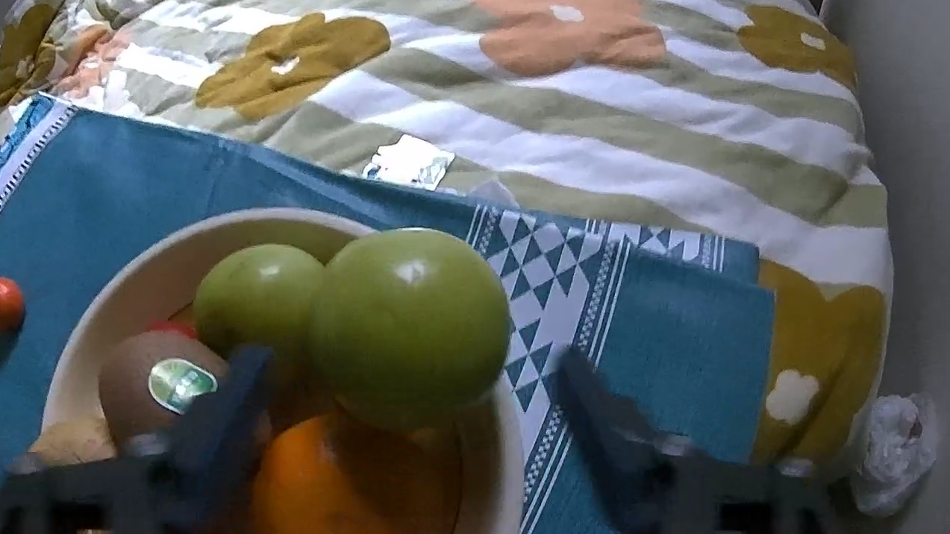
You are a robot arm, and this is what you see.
I'm curious how wide the green apple near (408, 338) is. (Unit: cm) Reply in plain English.
Answer: My estimate is 4.3cm.
If you stretched a string from the blue cloth near (85, 190) straight to the green apple near (408, 338), how long would it be? (Unit: cm) Reply in plain English.
Answer: Around 30.2cm.
how far away is the bowl near (160, 281) from the floral quilt near (599, 62)
(Unit: cm) Reply in plain English.
Answer: 53.5cm or so.
